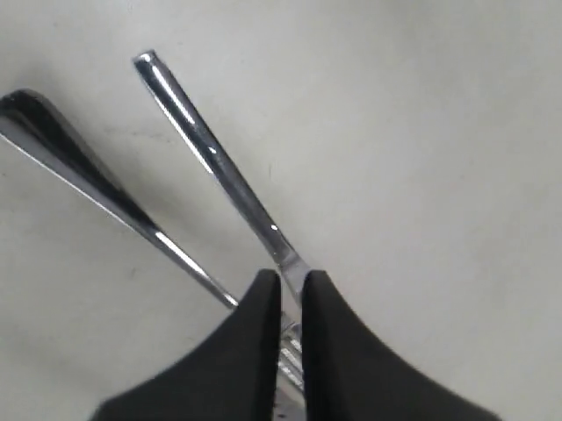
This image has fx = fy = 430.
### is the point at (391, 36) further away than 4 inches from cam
yes

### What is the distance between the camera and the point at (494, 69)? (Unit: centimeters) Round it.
23

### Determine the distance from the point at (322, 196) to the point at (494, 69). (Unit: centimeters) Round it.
11

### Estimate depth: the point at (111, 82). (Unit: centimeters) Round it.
16

